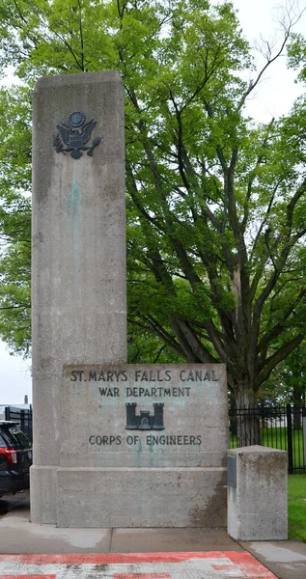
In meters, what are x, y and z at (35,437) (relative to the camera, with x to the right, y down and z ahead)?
(-1.88, 2.36, 10.30)

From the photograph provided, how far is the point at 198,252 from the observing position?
19.0m

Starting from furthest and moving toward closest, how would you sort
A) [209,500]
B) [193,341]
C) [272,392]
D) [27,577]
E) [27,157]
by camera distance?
1. [272,392]
2. [193,341]
3. [27,157]
4. [209,500]
5. [27,577]

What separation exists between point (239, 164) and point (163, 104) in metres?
4.23

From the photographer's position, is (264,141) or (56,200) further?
(264,141)

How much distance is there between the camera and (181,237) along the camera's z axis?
57.0 feet

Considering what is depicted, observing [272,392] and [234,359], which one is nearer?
[234,359]

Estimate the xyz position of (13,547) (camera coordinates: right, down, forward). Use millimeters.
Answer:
(-1737, 3226, 8078)

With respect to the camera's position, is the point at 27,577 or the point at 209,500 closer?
the point at 27,577

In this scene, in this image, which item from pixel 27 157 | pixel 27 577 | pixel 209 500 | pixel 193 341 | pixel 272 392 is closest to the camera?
pixel 27 577

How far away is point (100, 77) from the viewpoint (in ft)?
35.7

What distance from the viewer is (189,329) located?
808 inches

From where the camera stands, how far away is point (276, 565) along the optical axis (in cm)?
714

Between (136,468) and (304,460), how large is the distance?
29.9 feet

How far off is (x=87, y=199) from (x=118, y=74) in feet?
7.37

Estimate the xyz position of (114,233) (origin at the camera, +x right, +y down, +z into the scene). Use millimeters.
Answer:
(-627, -916, 10492)

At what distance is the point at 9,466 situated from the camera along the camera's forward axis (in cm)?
1127

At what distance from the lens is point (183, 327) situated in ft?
67.1

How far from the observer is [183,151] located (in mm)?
18578

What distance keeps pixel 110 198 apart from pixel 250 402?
35.8 ft

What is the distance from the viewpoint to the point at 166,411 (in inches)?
388

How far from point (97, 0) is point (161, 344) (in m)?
17.2

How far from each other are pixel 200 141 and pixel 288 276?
5.86 metres
